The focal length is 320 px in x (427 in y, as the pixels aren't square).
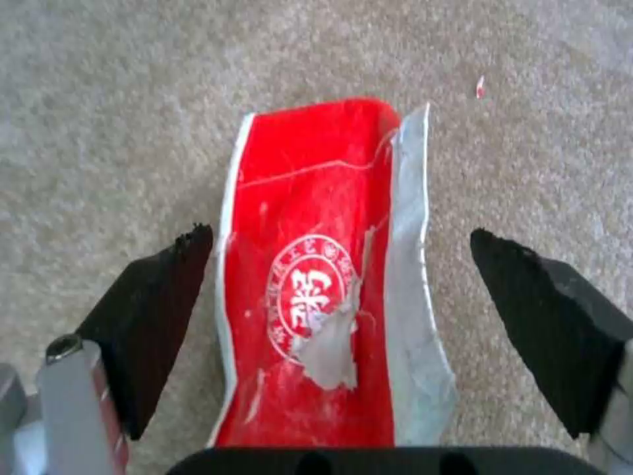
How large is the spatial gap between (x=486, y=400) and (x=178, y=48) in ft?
0.739

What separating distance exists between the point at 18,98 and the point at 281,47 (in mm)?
148

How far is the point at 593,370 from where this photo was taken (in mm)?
73

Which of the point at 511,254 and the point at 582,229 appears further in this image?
the point at 582,229

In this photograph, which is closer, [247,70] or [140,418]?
[140,418]

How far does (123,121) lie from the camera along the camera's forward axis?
0.179 meters

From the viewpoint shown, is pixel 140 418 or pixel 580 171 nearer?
pixel 140 418

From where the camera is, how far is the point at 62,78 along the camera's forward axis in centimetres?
18.4

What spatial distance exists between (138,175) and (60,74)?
73mm

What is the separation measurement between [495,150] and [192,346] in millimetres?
190

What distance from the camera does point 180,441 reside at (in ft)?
0.441

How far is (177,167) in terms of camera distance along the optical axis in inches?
6.81

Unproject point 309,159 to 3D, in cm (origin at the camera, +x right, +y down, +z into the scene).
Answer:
(-0.4, -2.7, 14.4)

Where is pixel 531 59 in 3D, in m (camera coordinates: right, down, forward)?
(0.148, -0.094, 0.222)

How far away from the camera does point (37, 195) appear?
16.2cm

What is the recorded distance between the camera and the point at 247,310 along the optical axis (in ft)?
0.416

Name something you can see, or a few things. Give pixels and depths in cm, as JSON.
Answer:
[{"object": "carpet", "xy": [98, 99], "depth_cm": 18.2}, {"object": "red snack packet", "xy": [316, 278], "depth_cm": 12.8}]

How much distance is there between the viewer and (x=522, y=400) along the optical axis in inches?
6.09
